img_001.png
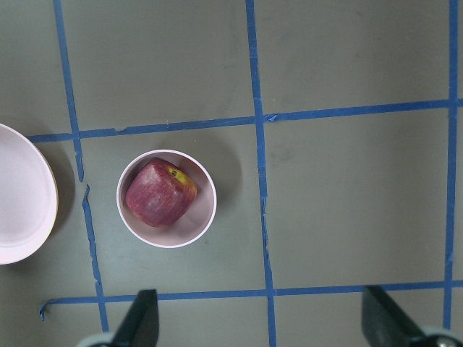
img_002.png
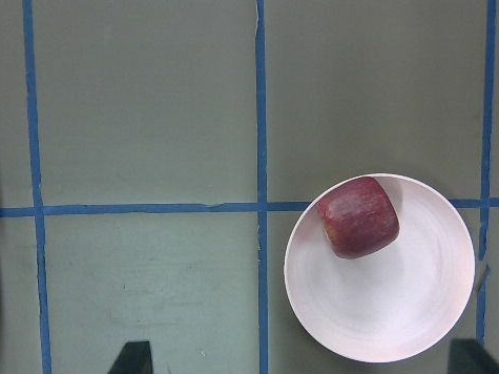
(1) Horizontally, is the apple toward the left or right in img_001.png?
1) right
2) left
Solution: 2
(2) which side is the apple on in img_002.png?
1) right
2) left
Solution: 1
